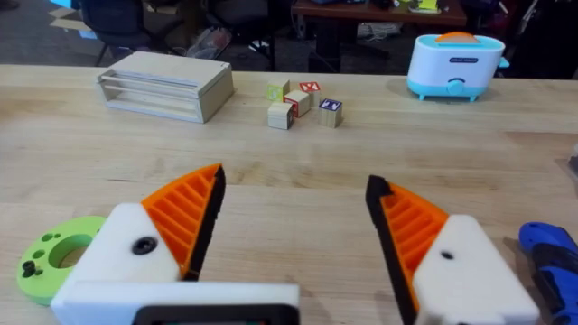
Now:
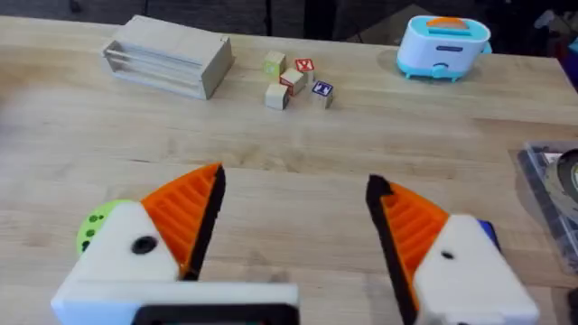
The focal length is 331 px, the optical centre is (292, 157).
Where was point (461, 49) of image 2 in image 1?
[477, 60]
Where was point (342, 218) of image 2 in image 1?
[366, 236]
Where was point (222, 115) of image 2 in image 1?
[220, 135]
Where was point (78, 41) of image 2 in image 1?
[77, 80]
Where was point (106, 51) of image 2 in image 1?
[100, 78]
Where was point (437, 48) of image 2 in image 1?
[450, 60]
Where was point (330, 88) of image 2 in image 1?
[338, 105]
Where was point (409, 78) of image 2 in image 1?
[423, 99]
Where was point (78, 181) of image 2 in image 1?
[42, 202]
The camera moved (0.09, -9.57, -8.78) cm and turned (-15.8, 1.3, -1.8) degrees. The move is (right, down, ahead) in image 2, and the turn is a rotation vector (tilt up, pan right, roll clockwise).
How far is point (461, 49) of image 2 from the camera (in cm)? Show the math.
Same point in image 1: (477, 60)
Lens distortion: small
Without the rotation = (477, 60) rotated by (15.8, -1.3, 1.8) degrees = (495, -42)
Disparity in y = -42 - 49 = -91 px
Pixels from centre = -42 - 157 = -199 px
Depth = (focal length × move down - pixels from centre × move ahead) / disparity = (331 × (-9.57) - (-199) × (-8.78)) / (-91) = (-3167.67 - 1747.22) / (-91) = -4914.89 / (-91) = 54.0 cm
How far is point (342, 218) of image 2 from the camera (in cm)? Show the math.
Same point in image 1: (366, 236)
Lens distortion: small
Without the rotation = (366, 236) rotated by (15.8, -1.3, 1.8) degrees = (355, 145)
Disparity in y = 145 - 218 = -73 px
Pixels from centre = 145 - 157 = -12 px
Depth = (focal length × move down - pixels from centre × move ahead) / disparity = (331 × (-9.57) - (-12) × (-8.78)) / (-73) = (-3167.67 - 105.36) / (-73) = -3273.03 / (-73) = 44.8 cm
